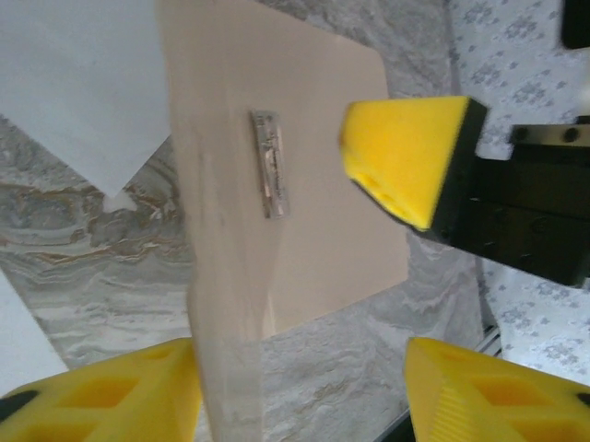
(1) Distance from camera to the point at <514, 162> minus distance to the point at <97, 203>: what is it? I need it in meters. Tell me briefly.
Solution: Depth difference is -0.083 m.
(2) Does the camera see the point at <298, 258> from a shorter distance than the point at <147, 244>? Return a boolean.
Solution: False
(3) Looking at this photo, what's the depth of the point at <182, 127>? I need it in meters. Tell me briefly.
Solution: The camera is 0.278 m from the point at <182, 127>.
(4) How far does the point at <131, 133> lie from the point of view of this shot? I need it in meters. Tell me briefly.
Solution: 0.252 m or so.
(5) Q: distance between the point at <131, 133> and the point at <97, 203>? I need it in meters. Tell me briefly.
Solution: About 0.055 m, straight-line.
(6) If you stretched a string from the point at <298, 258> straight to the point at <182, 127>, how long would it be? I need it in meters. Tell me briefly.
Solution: My estimate is 0.158 m.
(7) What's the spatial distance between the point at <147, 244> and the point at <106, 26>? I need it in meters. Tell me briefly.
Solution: Somewhere around 0.153 m.
